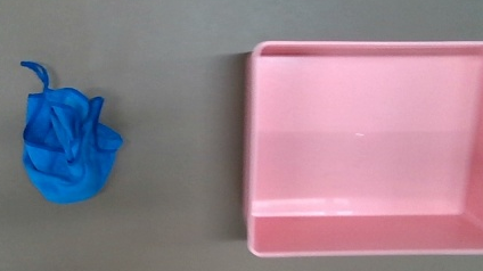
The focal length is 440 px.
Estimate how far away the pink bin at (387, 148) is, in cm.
53.5
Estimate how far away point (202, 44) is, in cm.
54.5
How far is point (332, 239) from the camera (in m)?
0.54
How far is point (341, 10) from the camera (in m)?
0.53
